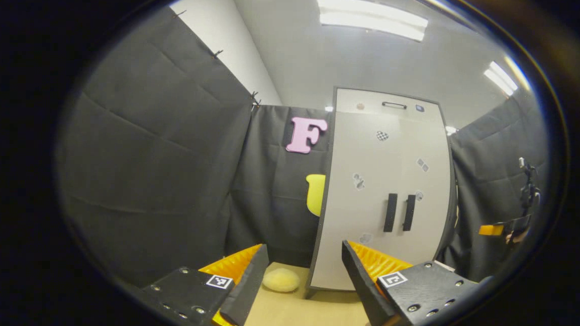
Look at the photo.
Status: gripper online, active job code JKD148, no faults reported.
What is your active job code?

My active job code is JKD148.

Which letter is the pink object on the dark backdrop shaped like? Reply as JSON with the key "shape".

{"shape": "letter F"}

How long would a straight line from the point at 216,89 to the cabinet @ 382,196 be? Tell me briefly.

Roughly 130.1 centimetres in a straight line.

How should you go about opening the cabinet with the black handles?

Grip a handle and pull gently.

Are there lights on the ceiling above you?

Yes, there are.

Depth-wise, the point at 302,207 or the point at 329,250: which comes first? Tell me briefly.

Going with the point at 329,250.

